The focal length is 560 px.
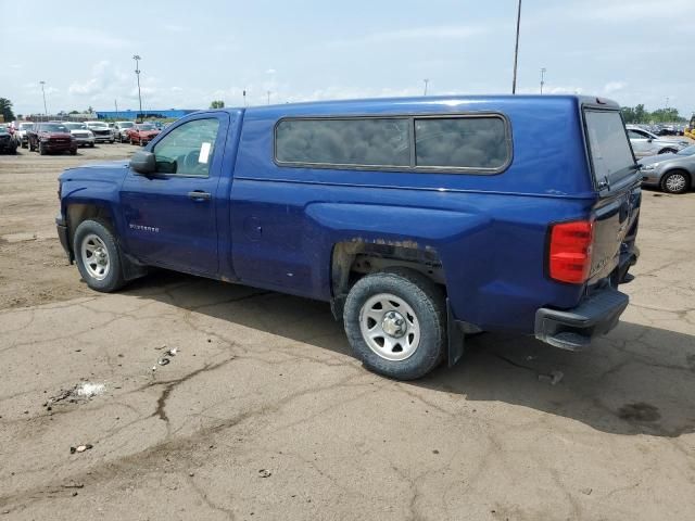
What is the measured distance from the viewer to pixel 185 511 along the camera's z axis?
2645 millimetres

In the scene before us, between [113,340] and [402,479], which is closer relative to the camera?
[402,479]

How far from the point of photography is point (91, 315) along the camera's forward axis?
206 inches

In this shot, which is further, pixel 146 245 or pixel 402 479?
pixel 146 245

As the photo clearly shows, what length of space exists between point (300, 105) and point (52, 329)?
289 cm

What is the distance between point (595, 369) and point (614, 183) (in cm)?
146

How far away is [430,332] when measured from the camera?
376cm

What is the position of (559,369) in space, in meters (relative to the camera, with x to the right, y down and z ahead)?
(1.61, 0.83, 4.25)

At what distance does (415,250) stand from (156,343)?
7.58 ft

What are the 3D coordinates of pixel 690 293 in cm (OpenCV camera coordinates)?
(376, 36, 615)

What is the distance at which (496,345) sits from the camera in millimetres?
4680

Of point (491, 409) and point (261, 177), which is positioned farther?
point (261, 177)

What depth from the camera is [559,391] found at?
392cm

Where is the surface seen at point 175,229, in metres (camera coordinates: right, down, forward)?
(-1.55, -0.28, 5.05)

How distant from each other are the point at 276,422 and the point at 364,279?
3.87 ft

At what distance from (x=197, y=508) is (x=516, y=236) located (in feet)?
7.43

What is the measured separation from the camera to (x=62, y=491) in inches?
109

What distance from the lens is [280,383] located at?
3.95m

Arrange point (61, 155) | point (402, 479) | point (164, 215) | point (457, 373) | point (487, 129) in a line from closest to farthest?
point (402, 479) → point (487, 129) → point (457, 373) → point (164, 215) → point (61, 155)

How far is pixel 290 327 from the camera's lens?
5023 millimetres

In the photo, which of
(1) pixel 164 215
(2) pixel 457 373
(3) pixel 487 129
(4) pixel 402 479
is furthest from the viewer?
(1) pixel 164 215

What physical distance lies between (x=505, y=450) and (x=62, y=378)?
304 cm

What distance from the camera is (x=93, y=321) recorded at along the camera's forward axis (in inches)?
200
